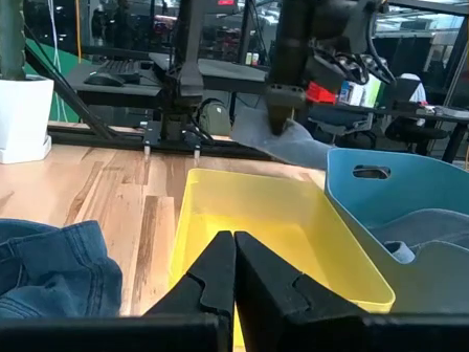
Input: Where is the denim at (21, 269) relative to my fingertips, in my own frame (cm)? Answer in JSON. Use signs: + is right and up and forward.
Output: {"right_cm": -17.7, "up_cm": -12.4, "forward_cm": 16.4}
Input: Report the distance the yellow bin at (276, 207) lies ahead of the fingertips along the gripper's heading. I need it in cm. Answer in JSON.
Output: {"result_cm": 35.9}
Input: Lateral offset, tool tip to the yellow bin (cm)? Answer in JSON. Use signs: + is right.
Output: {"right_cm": 9.5}
